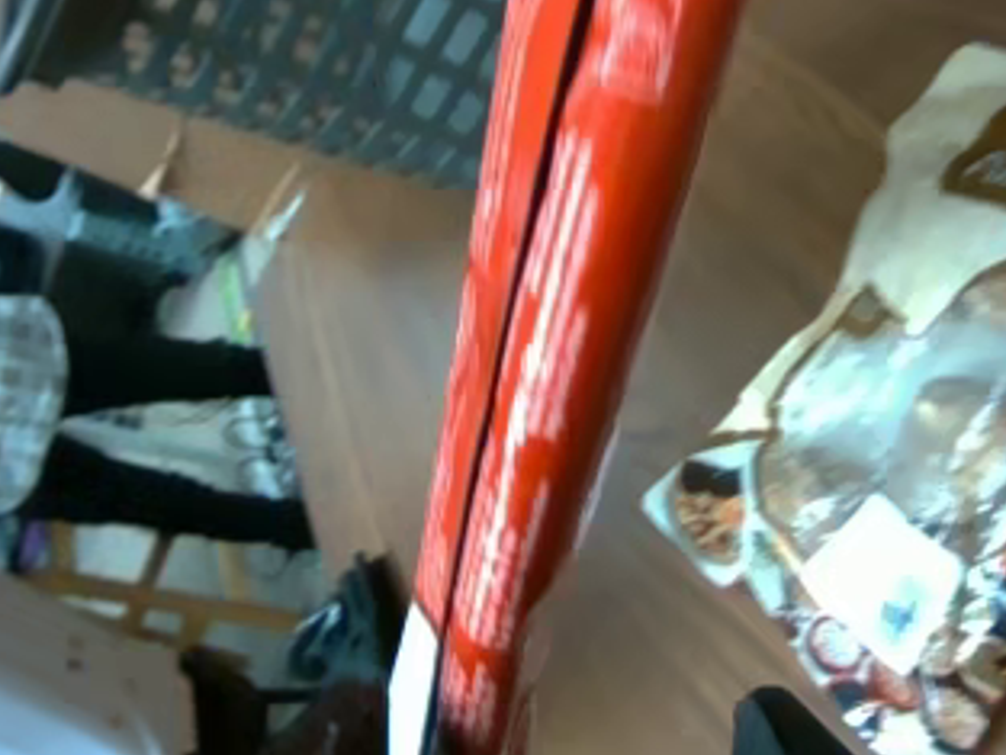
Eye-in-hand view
The breadth of the white label seen at (882, 576) is about 1.7 inches.
The distance between the lens and the white label seen at (882, 576) is 12.9 inches.
